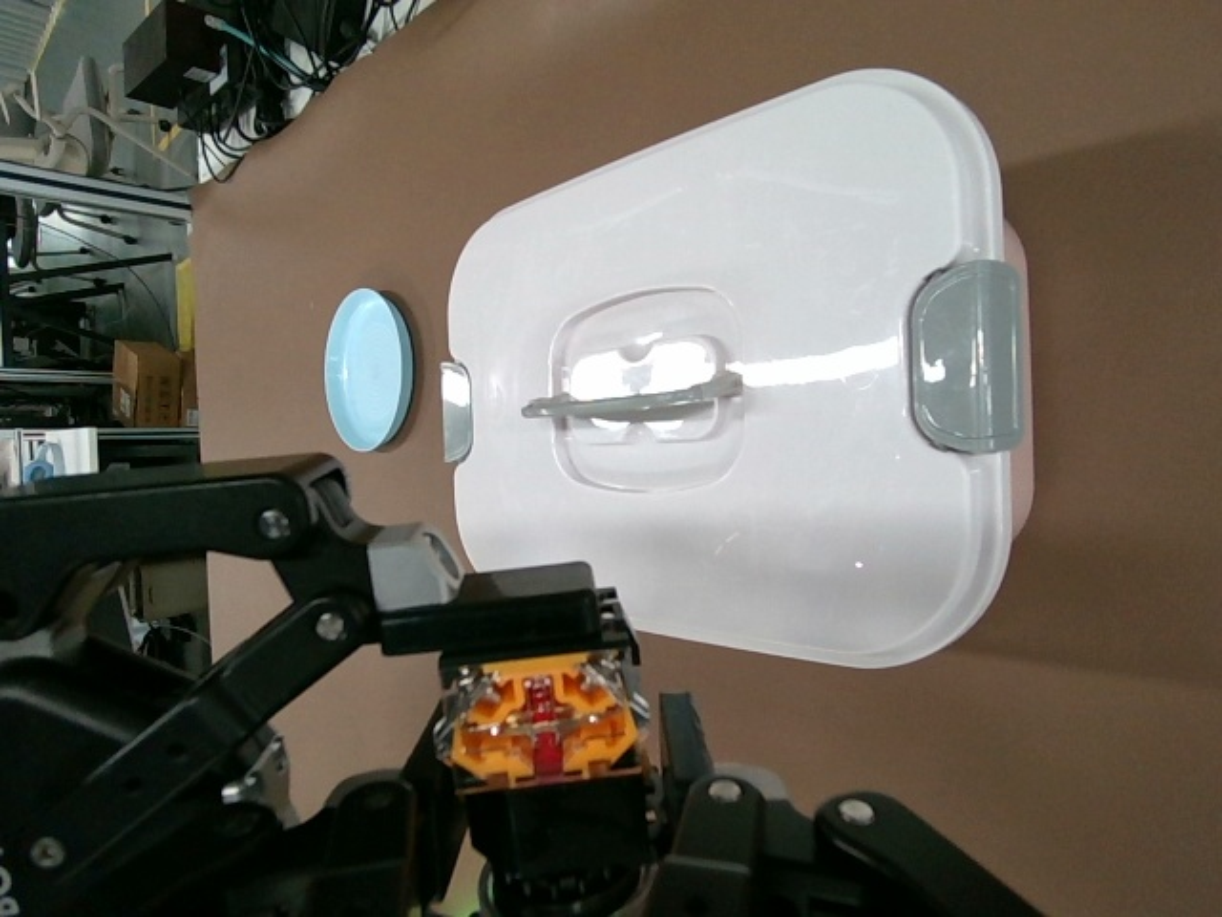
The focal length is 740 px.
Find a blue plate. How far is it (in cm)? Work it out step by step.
Pixel: (371, 358)
Edges: (369, 289), (369, 449)
Apparent size = 449 - 289 = 160 px
Actual size: about 18.0 cm
Depth = focal length * actual size / apparent size = 740 * 18.0 / 160 = 83.2 cm
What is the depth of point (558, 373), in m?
0.411
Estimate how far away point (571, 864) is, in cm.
12.8
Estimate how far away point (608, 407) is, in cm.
36.4
